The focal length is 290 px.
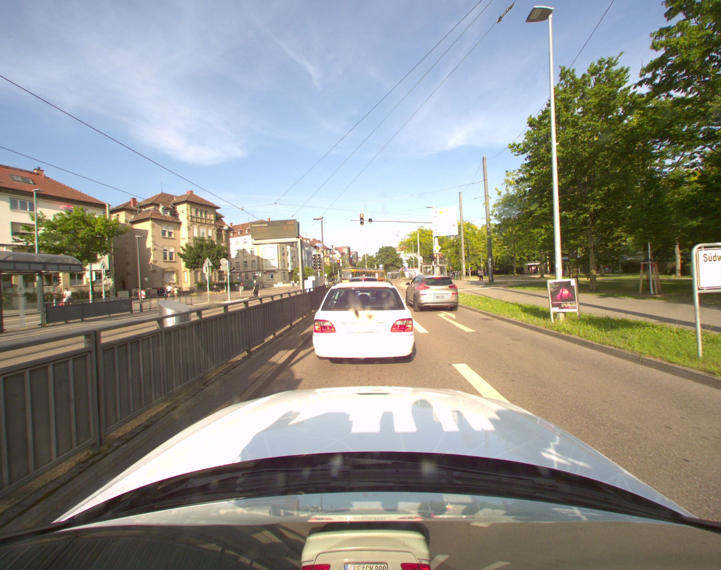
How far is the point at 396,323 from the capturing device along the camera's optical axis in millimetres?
4569

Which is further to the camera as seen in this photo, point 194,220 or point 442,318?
point 194,220

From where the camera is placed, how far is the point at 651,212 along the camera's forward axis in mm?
12057

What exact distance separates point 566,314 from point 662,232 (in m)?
8.24

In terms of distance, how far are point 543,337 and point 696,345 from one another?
246cm

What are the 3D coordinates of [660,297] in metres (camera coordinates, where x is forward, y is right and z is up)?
(10.97, 11.63, -0.46)

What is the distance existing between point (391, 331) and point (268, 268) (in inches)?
2991

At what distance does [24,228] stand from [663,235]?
57.1 meters

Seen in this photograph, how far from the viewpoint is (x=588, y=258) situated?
16.6 m

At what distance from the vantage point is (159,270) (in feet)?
152

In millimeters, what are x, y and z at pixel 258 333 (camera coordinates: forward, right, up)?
(5667, -2023, -927)

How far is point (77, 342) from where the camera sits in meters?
9.05

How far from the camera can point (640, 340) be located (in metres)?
5.38

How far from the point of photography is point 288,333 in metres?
7.19

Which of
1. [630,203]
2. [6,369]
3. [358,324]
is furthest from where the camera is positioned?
[630,203]

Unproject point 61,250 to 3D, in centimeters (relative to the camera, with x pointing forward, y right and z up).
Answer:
(2922, -3026, 347)

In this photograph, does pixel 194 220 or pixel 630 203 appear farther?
pixel 194 220

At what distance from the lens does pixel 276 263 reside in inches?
3035

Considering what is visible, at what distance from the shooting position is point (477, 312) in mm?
11802

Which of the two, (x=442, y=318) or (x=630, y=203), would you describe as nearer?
(x=442, y=318)

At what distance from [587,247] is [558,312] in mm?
10643

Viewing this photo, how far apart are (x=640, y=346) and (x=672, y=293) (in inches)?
403

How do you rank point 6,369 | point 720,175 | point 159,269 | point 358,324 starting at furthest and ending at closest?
point 159,269, point 720,175, point 6,369, point 358,324
